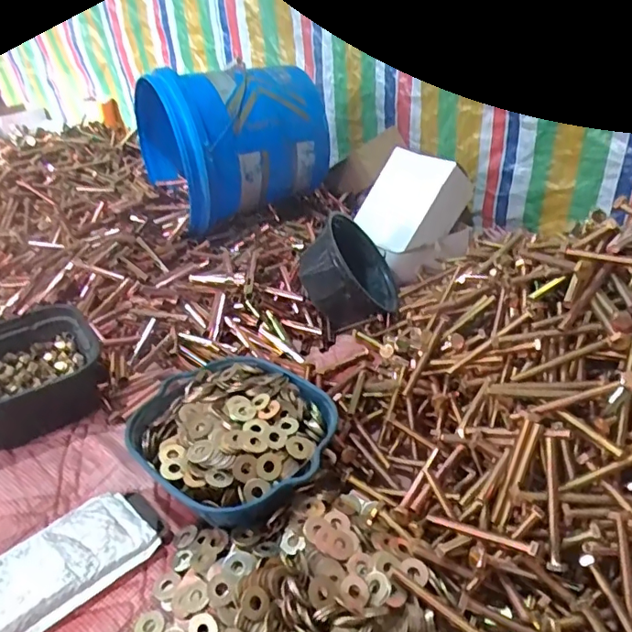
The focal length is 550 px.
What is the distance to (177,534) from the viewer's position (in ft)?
1.693

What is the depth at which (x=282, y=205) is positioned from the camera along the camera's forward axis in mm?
1091

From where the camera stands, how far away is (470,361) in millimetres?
566

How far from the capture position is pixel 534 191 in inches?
40.23

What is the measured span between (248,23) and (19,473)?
109.6 centimetres

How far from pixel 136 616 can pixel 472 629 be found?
27.3 centimetres

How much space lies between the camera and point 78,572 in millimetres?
472

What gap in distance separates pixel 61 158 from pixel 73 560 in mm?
1012

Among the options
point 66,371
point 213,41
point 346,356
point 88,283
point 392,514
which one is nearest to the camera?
point 392,514

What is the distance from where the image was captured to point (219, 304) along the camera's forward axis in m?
0.791

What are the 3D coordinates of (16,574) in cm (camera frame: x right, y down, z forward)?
(-25.8, 22.3, 47.1)

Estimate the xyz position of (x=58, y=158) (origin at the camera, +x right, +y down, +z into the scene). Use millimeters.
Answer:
(-579, -355, 1230)

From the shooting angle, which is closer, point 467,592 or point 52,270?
point 467,592

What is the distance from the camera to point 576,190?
96.4 centimetres

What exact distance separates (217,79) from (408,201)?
1.192 feet

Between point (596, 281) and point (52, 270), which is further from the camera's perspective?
point (52, 270)

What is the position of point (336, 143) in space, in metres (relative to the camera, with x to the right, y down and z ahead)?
(0.047, -0.394, 1.249)

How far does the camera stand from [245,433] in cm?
52.5

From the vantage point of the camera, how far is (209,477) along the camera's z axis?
0.498 meters

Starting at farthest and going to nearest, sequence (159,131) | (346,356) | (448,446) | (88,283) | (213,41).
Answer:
(213,41) > (159,131) > (88,283) > (346,356) > (448,446)

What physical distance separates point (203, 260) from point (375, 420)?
436 mm

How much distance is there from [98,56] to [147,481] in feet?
5.281

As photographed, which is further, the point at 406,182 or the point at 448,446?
the point at 406,182
